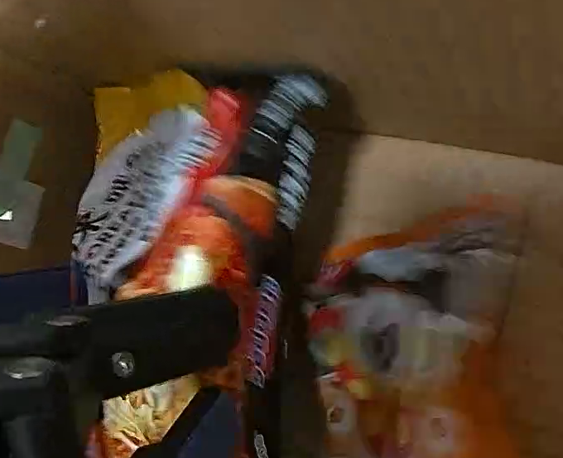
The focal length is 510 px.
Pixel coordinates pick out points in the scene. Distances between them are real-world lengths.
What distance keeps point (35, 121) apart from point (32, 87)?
1.6 cm

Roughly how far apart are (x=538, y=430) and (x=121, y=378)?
123 millimetres

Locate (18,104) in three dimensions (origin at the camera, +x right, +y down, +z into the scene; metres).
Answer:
(-0.127, -0.057, 0.213)

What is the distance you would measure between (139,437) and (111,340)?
0.061 meters

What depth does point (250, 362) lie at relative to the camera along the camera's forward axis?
0.150 m

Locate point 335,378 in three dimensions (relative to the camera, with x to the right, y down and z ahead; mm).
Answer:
(17, 50, 165)

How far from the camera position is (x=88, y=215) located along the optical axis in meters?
0.184

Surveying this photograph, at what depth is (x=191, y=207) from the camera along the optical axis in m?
0.156

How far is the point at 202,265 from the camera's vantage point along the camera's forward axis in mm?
147

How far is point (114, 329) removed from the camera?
107 millimetres

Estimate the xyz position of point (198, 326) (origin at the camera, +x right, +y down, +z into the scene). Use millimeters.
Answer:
(-21, 23, 123)

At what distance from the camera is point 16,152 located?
219 millimetres

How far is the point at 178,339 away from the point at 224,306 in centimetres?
1.5

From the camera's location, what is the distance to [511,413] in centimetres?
14.2

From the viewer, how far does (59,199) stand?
24.2cm

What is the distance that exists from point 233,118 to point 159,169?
0.101 feet

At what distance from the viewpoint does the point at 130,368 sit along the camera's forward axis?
0.107 meters
